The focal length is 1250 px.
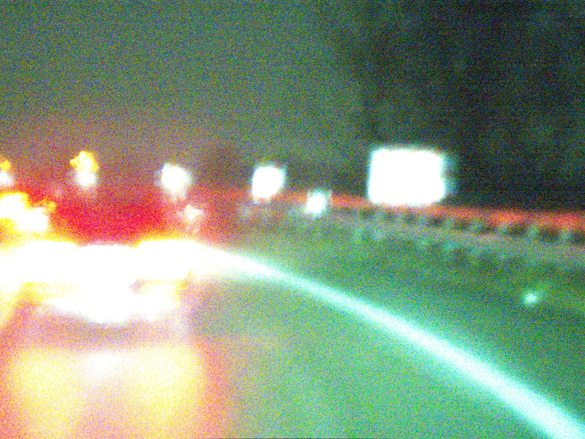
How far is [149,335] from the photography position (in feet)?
40.4

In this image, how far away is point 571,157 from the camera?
52.4m

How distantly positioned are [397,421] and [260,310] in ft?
26.0

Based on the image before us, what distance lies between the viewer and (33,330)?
12217 millimetres

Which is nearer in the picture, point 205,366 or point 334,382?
point 334,382

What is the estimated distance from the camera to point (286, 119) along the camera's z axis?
3515 cm

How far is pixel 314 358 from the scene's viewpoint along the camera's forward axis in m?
11.7

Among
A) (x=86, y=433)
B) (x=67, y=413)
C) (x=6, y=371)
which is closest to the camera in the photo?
(x=86, y=433)

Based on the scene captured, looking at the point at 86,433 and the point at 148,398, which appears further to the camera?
the point at 148,398

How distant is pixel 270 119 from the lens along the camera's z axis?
35.3 meters

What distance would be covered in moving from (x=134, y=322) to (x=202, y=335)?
0.69 m

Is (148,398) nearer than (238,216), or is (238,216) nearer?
(148,398)

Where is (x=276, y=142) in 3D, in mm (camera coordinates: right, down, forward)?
(-464, -2167, 35288)

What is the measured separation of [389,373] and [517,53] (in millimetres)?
18106

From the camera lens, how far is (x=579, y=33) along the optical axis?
98.9 feet

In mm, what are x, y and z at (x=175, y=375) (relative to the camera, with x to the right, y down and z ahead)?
(-990, 1311, 10584)

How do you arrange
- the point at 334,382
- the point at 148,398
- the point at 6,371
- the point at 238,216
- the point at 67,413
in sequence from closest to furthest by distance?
the point at 67,413 → the point at 148,398 → the point at 334,382 → the point at 6,371 → the point at 238,216

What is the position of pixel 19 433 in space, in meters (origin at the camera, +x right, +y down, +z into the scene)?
(-1.75, 1.36, 8.03)

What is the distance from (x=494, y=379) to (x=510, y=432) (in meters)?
2.22

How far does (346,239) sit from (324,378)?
1809 centimetres

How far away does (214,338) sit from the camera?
1292 cm

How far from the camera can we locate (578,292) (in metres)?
16.3

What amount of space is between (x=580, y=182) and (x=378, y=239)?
26165mm
